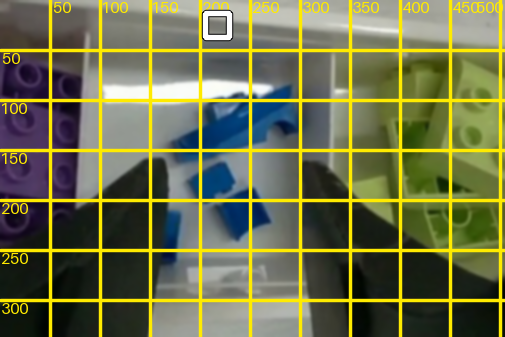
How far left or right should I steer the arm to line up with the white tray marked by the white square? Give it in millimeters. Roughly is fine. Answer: left 10 mm
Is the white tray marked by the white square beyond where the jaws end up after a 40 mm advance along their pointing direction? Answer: yes
